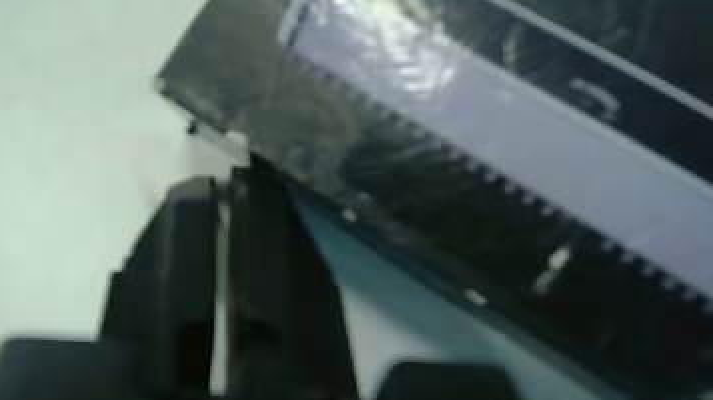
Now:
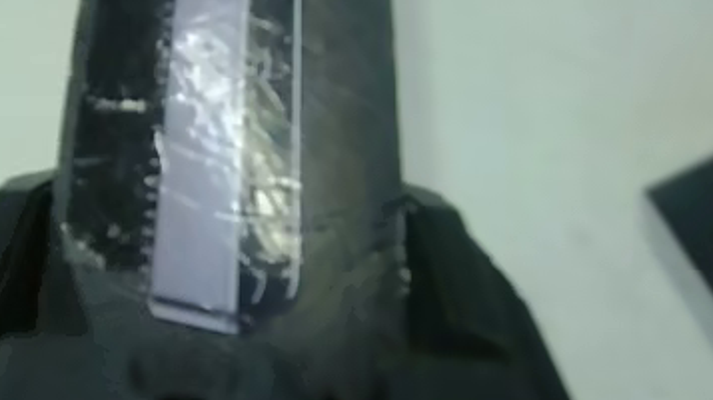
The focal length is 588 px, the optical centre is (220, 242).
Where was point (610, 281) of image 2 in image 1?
out of view
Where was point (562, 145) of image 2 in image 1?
out of view
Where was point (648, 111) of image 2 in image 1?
out of view
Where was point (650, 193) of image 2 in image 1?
out of view
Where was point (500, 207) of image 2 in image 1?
out of view
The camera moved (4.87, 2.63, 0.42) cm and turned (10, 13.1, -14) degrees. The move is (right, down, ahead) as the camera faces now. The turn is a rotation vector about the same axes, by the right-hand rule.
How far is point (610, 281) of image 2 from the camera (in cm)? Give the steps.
Match in image 1: out of view, so can't triangulate
Depth ≈ 11.8 cm
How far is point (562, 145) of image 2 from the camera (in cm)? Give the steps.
Match in image 1: out of view, so can't triangulate
Depth ≈ 12.4 cm
